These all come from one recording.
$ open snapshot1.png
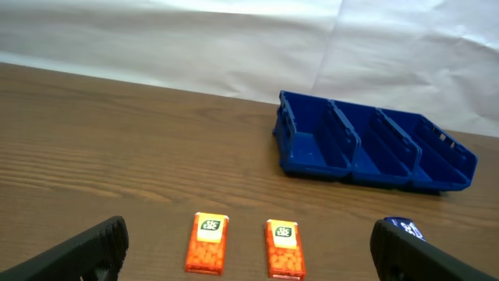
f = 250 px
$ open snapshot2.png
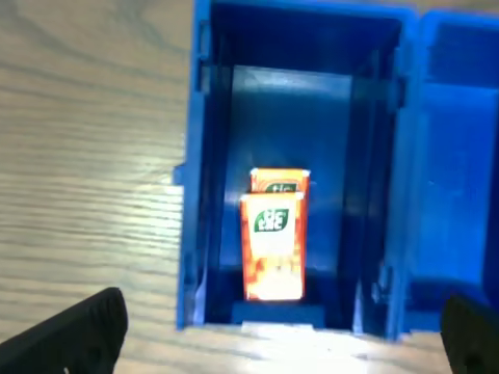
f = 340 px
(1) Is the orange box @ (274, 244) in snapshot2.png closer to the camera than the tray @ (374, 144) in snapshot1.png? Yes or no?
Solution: yes
